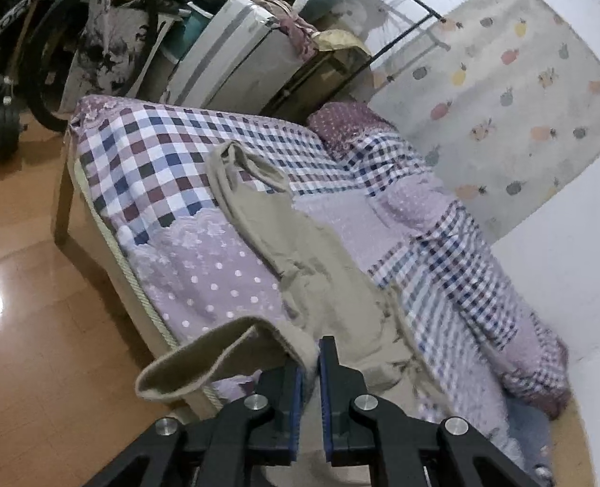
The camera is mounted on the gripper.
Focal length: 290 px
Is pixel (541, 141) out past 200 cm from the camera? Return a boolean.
False

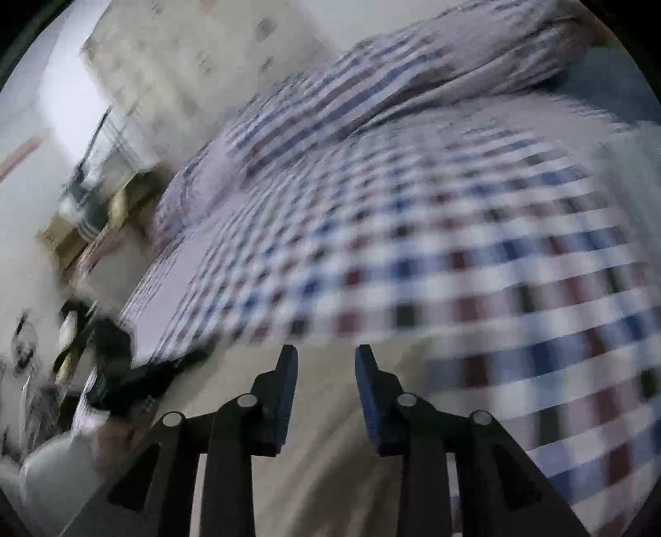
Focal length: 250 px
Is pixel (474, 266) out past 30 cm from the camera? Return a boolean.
False

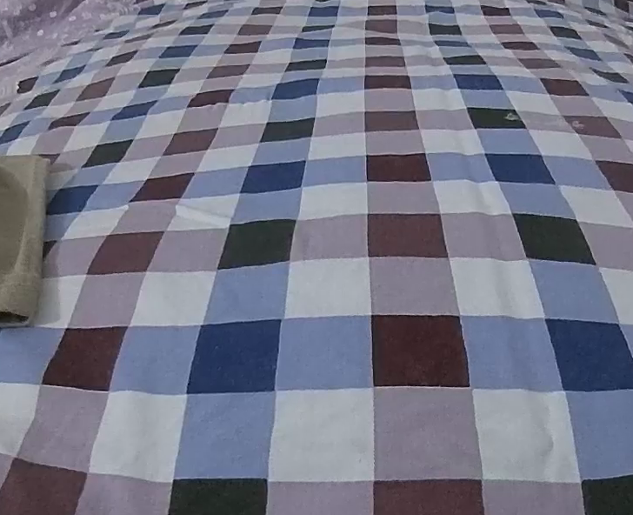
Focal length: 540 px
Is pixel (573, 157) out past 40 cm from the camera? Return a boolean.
False

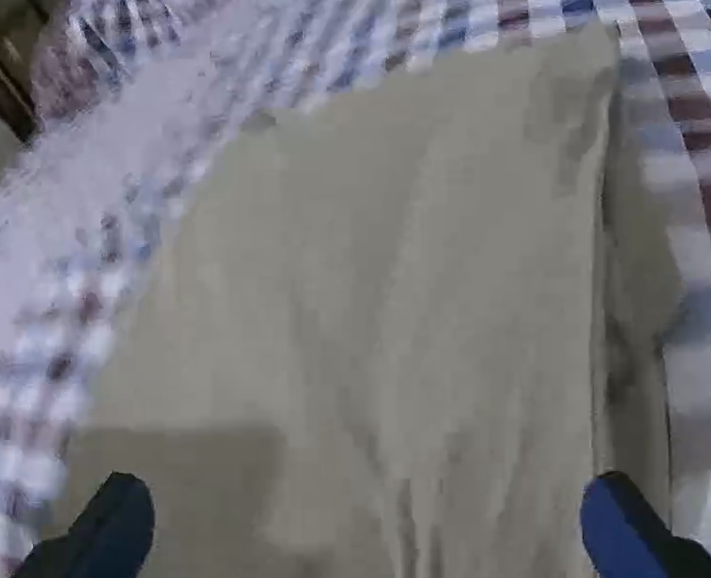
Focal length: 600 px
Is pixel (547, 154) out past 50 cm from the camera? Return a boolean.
False

